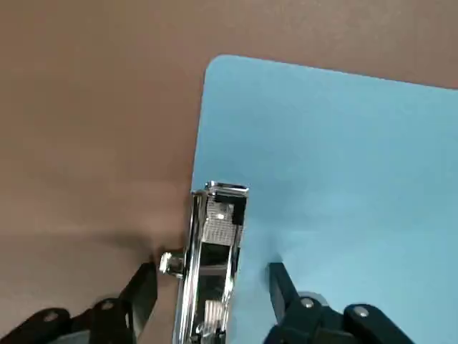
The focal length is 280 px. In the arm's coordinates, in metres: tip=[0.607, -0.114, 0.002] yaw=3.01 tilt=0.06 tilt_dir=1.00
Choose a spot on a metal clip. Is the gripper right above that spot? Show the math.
Metal clip: at (215, 236)
Spot straight below the gripper: (214, 270)
Error right in the image ≈ 0.002 m
Error up in the image ≈ 0.025 m
Image right, in the arm's axes = (cos(yaw), sin(yaw)) = (cos(3.01), sin(3.01)) = (-0.991, 0.131)
Image up, in the arm's axes = (-sin(yaw), cos(yaw)) = (-0.131, -0.991)
Move = error right × image right + error up × image up = 0.002 × (-0.991, 0.131) + 0.025 × (-0.131, -0.991) = (-0.005, -0.025) m
Target = tip + move = (0.607, -0.114) + (-0.005, -0.025) = (0.602, -0.139) m
Distance to move = √((-0.005)² + (-0.025)²) = 0.025 m
Lined up (within 0.02 m)? 0.025 ≥ 0.02, so no
